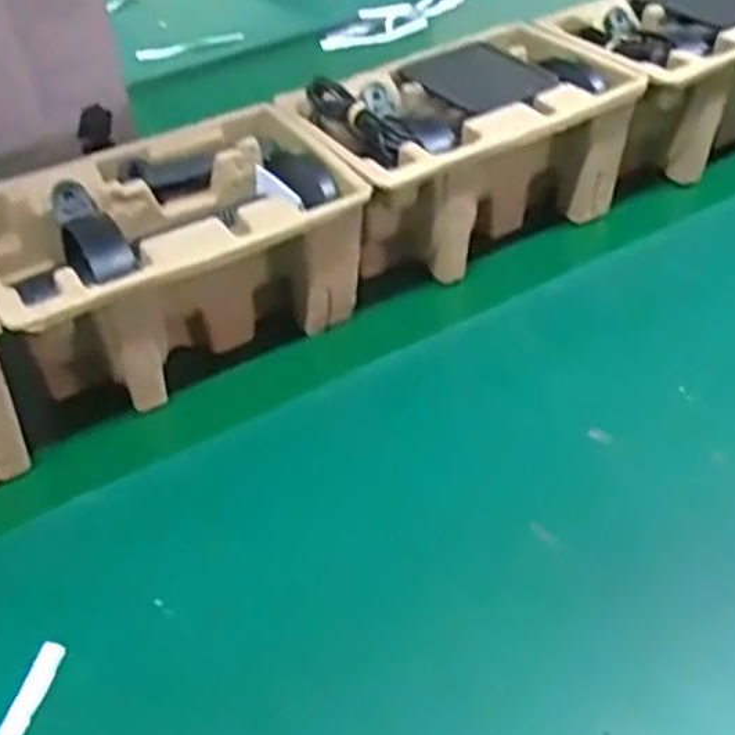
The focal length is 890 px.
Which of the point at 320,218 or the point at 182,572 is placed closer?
the point at 182,572

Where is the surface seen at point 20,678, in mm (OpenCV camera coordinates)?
(-161, 144, 408)

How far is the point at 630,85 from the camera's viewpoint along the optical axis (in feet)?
2.031

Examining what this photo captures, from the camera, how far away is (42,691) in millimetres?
406

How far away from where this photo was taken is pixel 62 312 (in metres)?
0.458

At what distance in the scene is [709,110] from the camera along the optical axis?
676 mm

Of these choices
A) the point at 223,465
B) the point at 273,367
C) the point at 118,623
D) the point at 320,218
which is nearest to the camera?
the point at 118,623

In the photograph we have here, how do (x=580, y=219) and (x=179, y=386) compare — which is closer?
(x=179, y=386)

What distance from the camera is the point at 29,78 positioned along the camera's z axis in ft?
1.983

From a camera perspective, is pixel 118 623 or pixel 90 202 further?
pixel 90 202

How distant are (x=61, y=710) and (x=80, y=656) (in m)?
0.026

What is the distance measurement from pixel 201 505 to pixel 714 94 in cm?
48.3

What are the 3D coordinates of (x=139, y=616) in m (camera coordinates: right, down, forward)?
(-0.111, 0.121, 0.431)

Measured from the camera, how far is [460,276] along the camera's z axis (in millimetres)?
632

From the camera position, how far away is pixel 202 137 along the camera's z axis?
0.584 m

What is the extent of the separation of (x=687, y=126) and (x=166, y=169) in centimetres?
39.3

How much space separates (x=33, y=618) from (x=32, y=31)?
1.293 feet

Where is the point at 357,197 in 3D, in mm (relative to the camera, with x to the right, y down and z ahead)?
(-6, -102, 533)

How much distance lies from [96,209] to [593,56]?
37.5 cm

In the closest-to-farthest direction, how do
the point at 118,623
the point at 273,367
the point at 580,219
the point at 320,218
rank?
the point at 118,623 < the point at 320,218 < the point at 273,367 < the point at 580,219

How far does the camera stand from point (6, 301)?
0.446 metres

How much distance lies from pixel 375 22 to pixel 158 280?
0.609 m

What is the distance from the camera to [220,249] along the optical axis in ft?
1.632
